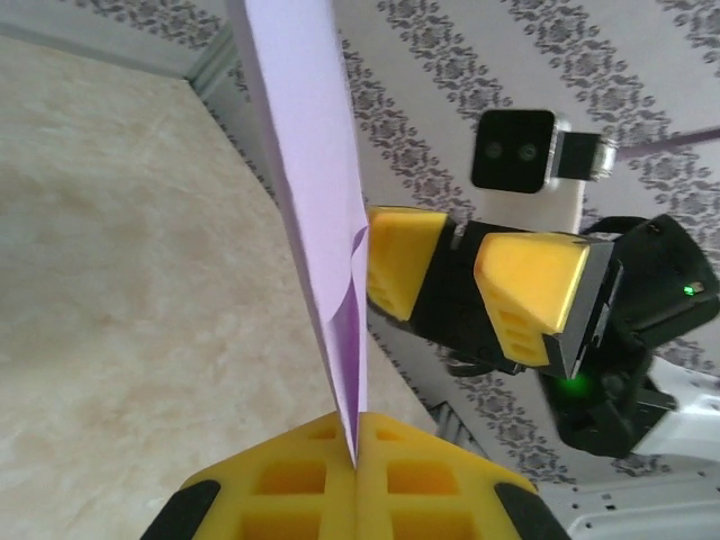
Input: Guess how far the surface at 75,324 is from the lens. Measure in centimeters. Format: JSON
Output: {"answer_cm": 35.2}
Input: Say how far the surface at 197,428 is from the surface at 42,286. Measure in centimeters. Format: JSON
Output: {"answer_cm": 17.1}
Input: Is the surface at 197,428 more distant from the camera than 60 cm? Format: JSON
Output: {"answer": false}
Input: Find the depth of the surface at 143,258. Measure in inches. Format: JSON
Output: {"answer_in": 17.6}
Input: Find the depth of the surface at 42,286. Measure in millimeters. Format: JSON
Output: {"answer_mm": 349}
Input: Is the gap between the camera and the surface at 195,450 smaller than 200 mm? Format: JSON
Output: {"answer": false}
